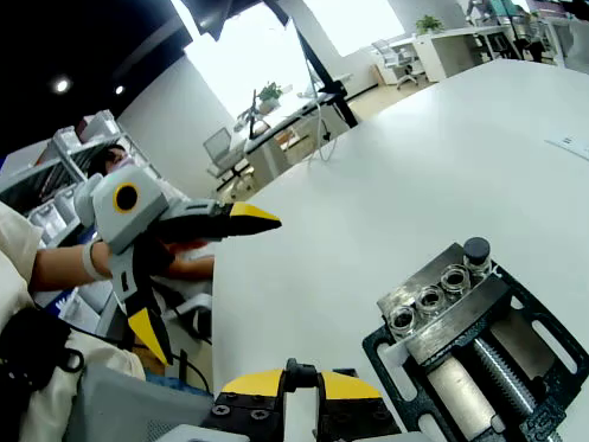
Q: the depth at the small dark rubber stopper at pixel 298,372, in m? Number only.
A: 0.106
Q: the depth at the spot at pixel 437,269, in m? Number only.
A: 0.158
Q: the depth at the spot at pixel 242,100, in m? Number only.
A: 3.903
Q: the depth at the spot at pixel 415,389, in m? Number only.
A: 0.136
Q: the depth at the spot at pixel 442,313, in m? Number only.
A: 0.131
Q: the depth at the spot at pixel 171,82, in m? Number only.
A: 3.559
